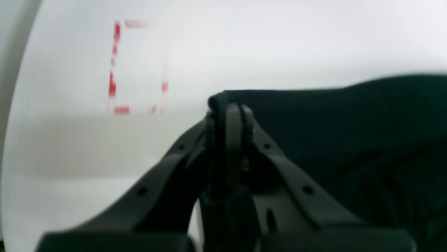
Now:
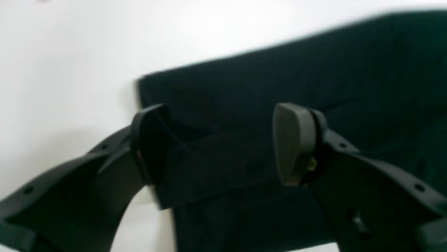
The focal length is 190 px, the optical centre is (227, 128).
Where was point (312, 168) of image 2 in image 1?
on the gripper
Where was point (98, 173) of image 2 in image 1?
on the gripper
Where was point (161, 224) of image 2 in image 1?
out of view
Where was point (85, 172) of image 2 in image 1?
on the gripper
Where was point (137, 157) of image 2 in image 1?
on the gripper
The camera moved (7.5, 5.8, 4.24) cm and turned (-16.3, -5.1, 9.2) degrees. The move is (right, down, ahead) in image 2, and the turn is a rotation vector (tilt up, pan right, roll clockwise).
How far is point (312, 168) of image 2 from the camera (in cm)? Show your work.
Match in image 1: it moves with the camera, so can't triangulate
Estimated depth ≈ 8.2 cm
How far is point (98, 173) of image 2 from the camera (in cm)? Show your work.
Match in image 1: it moves with the camera, so can't triangulate
Estimated depth ≈ 6.5 cm
